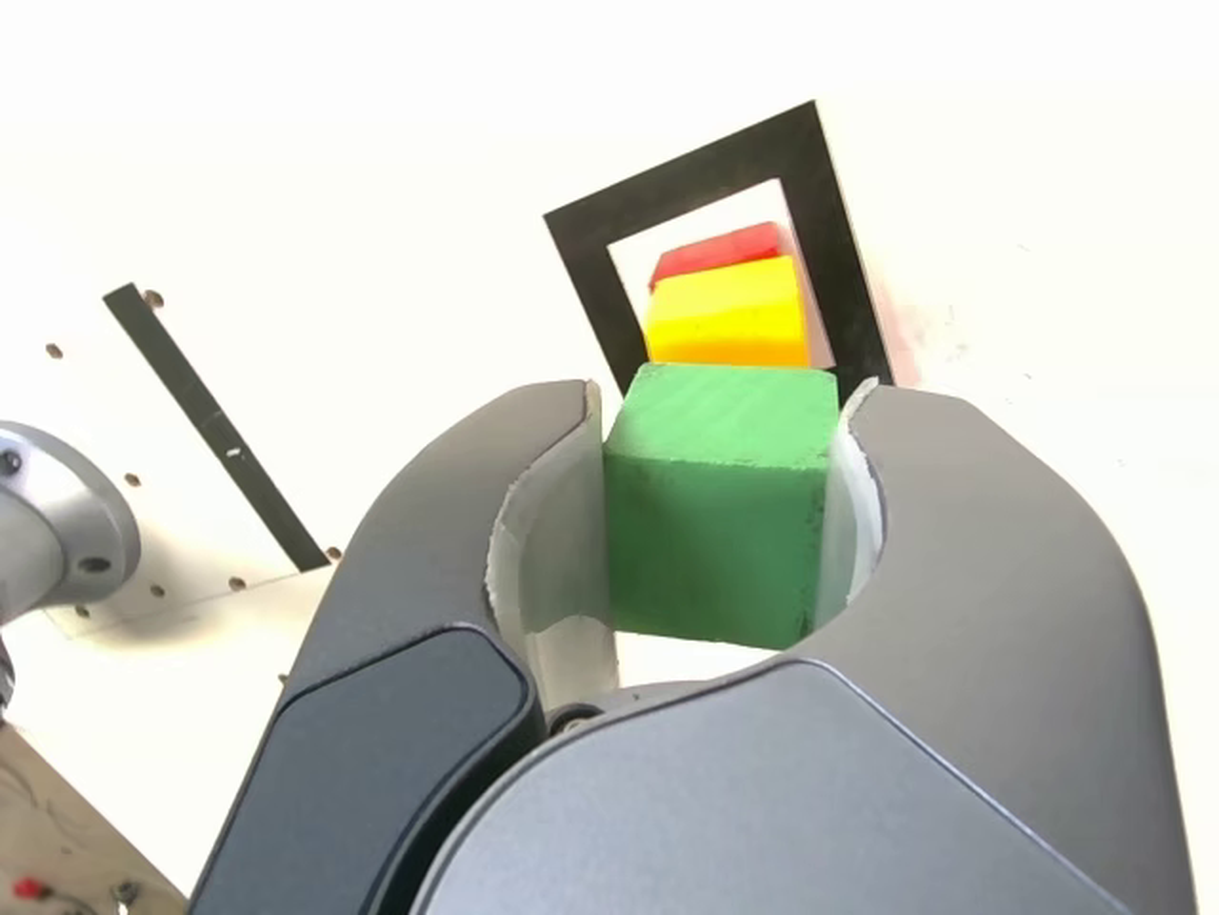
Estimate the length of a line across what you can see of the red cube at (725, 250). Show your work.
Physical size ~ 4.4 cm
Edges: (654, 270), (783, 235)
Apparent size = sqrt((783 - 654)**2 + (270 - 235)**2) = 134 px
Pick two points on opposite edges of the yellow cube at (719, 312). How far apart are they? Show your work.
Physical size ~ 4.0 cm
Edges: (648, 312), (802, 312)
Apparent size = 802 - 648 = 154 px
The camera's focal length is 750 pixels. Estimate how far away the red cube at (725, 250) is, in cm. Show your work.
Distance from the camera = focal length * physical size / apparent size = 750 * 4.4 / 134 = 24.6 cm
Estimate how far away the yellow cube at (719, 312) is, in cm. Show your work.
Distance from the camera = focal length * physical size / apparent size = 750 * 4.0 / 154 = 19.5 cm
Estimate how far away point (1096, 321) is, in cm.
24.8
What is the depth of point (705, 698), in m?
0.06
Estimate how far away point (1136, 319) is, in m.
0.25
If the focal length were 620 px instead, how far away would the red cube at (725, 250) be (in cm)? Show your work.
Distance from the camera = focal length * physical size / apparent size = 620 * 4.4 / 134 = 20.4 cm
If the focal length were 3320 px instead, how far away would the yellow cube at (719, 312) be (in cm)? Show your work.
Distance from the camera = focal length * physical size / apparent size = 3320 * 4.0 / 154 = 86.2 cm
